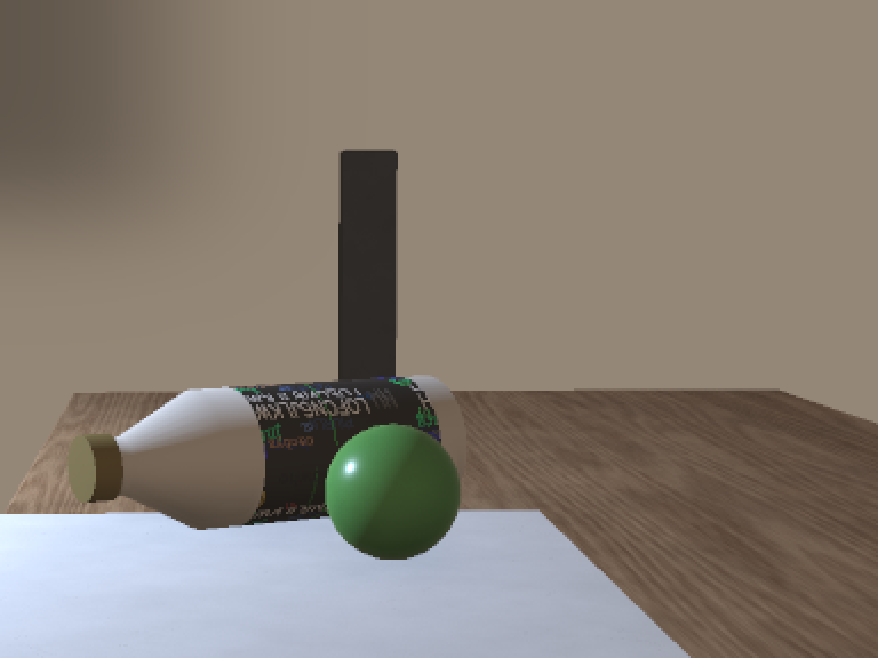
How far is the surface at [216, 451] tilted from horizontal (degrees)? Roughly 76 deg.
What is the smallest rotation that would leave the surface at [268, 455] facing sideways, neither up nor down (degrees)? Roughly 8 deg.
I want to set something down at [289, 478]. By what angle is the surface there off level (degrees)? Roughly 77 deg.
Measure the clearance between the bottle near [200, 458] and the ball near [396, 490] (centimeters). Roughly 4.4 centimetres.
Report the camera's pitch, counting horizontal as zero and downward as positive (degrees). Roughly 4 deg.
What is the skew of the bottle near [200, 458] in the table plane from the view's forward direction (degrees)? Roughly 55 deg.
